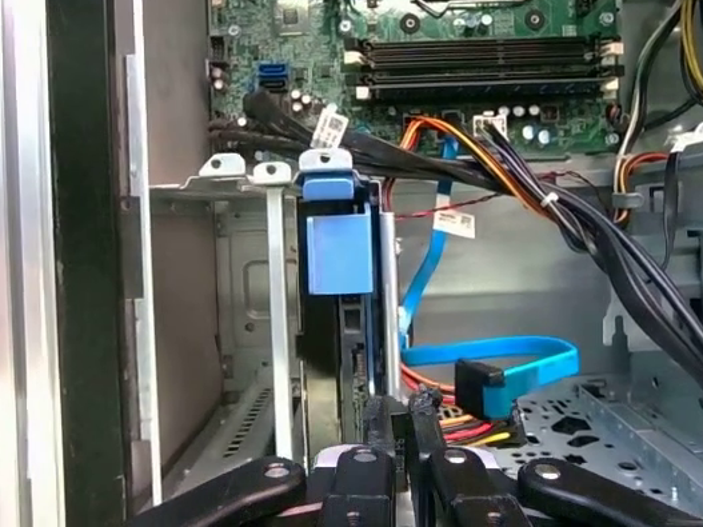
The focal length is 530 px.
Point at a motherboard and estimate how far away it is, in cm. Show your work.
Position in the image: (390, 6)
Edge pixels: (210, 22), (616, 22)
Size in pixels = 616 − 210 = 406 px
Real size ≈ 24.2 cm
Depth = focal length × real size ÷ size in pixels = 530 × 24.2 ÷ 406 = 31.6 cm
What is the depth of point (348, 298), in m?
0.179
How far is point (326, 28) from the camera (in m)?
0.314
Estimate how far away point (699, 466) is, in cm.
23.0
